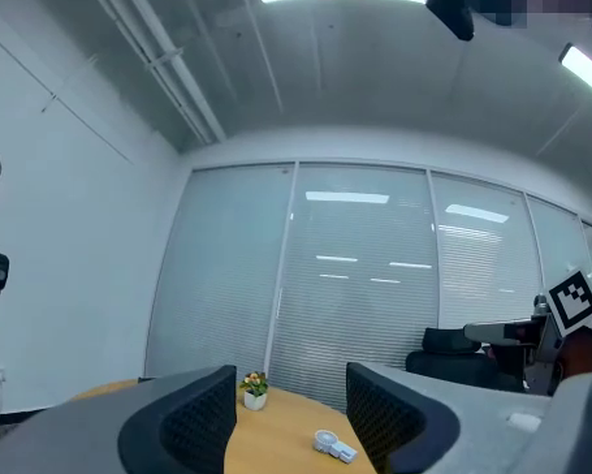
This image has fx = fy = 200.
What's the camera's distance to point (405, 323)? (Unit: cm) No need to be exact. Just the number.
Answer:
109
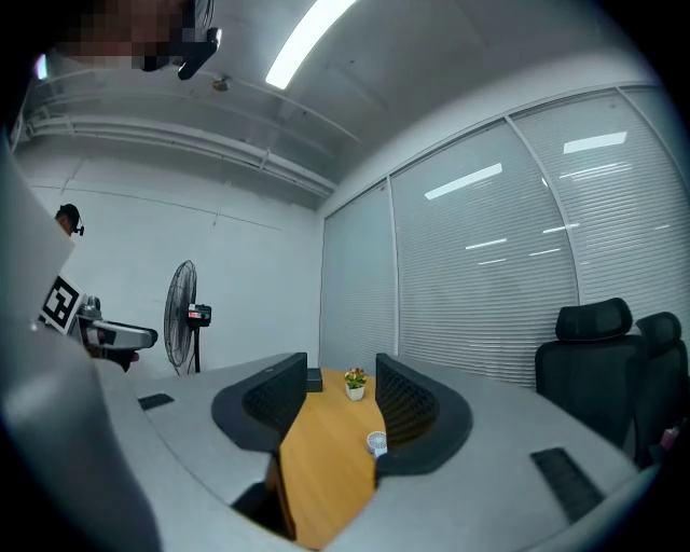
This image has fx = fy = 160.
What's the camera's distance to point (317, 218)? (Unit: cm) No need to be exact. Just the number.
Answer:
241
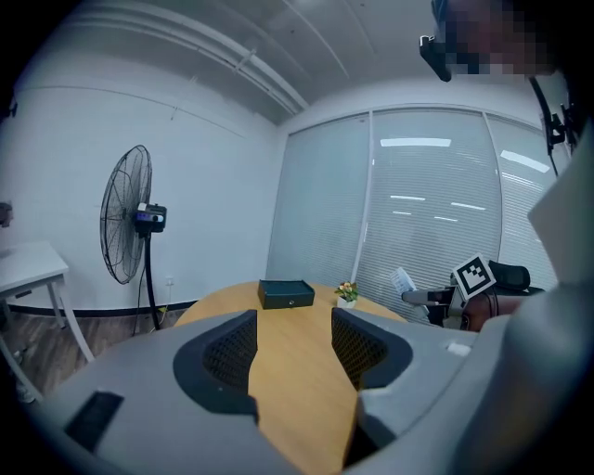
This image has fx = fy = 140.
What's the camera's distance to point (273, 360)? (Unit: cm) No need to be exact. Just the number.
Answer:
31
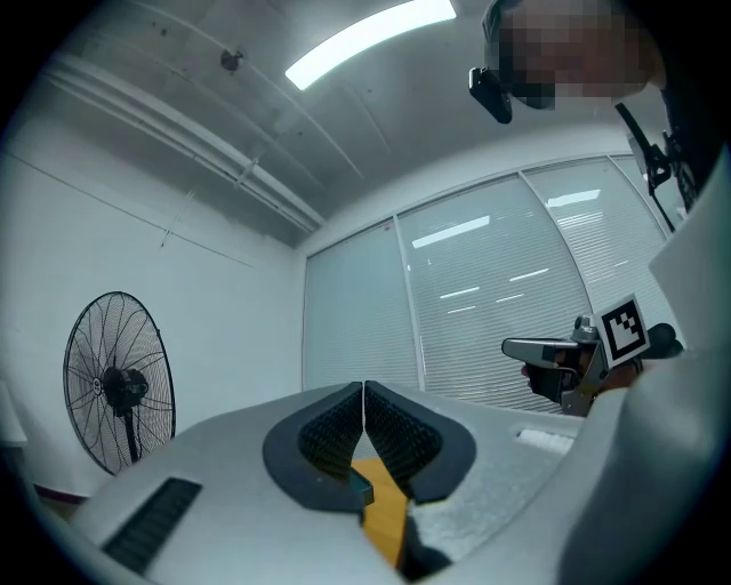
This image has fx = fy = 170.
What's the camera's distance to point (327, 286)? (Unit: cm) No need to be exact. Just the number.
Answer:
164
